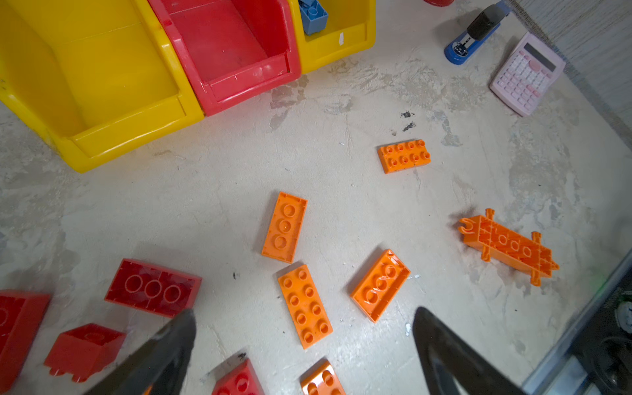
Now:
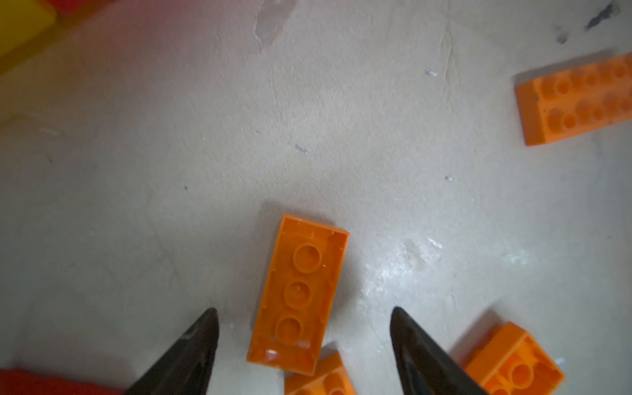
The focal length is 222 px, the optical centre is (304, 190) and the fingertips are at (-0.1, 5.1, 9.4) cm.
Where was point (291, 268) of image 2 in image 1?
[282, 214]
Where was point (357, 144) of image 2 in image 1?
[311, 169]
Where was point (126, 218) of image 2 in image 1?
[207, 194]
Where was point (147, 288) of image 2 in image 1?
[213, 227]
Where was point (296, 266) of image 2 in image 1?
[284, 213]
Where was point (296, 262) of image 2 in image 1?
[284, 212]
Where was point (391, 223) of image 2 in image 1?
[327, 203]
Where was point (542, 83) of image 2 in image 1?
[384, 148]
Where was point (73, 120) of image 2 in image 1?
[190, 153]
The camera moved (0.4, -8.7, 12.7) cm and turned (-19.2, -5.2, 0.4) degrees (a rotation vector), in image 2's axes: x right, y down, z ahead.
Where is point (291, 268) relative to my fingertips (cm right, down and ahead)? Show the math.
Match in image 1: (282, 214)
Lens distortion: small
With the camera's turn undone = (282, 214) rotated by (19.2, 5.2, -0.4) degrees = (302, 139)
Disparity in y = 139 - 268 = -129 px
Pixels from centre = 139 - 190 = -51 px
Depth = (focal length * move down - pixels from centre * move ahead) / disparity = (222 * (-8.7) - (-51) * 12.7) / (-129) = (-1931.4 - (-647.7)) / (-129) = -1283.7 / (-129) = 10.0 cm
Right of the camera: about -0.6 cm
Down from the camera: about 3.3 cm
From the fingertips = (right, down, depth) - fingertips = (-0.6, 3.3, 10.0) - (-0.1, 5.1, 9.4) = (-0.5, -1.8, 0.6) cm
Would the fingertips close on that exact spot? maybe
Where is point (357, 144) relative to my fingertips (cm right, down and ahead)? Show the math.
Match in image 1: (311, 169)
Lens distortion: small
With the camera's turn undone = (311, 169) rotated by (19.2, 5.2, -0.4) degrees = (333, 88)
Disparity in y = 88 - 144 = -56 px
Pixels from centre = 88 - 190 = -102 px
Depth = (focal length * move down - pixels from centre * move ahead) / disparity = (222 * (-8.7) - (-102) * 12.7) / (-56) = (-1931.4 - (-1295.4)) / (-56) = -636 / (-56) = 11.4 cm
Right of the camera = (x - centre x) * depth / focal length = (357 - 304) * 11.4 / 222 = 2.7 cm
Down from the camera = (y - centre y) * depth / focal length = (144 - 190) * 11.4 / 222 = -2.4 cm
From the fingertips = (right, down, depth) - fingertips = (2.7, -2.4, 11.4) - (-0.1, 5.1, 9.4) = (2.8, -7.5, 2.0) cm
Would the fingertips close on that exact spot? no
